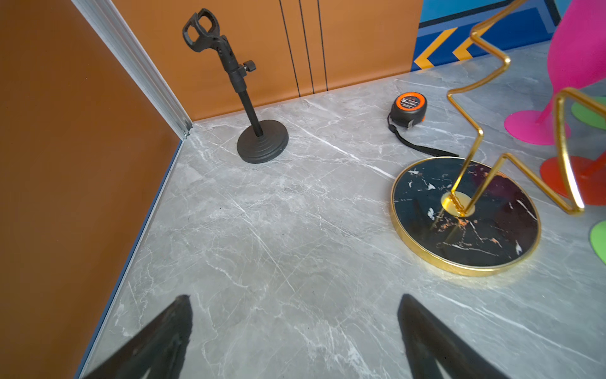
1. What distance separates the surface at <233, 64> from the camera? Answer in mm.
330 mm
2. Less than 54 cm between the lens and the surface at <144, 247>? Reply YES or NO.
YES
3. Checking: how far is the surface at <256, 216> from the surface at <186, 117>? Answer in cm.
41.3 cm
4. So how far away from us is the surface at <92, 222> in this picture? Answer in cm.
35.7 cm
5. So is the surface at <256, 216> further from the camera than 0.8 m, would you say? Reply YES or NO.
NO
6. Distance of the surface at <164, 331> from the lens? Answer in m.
0.072 m
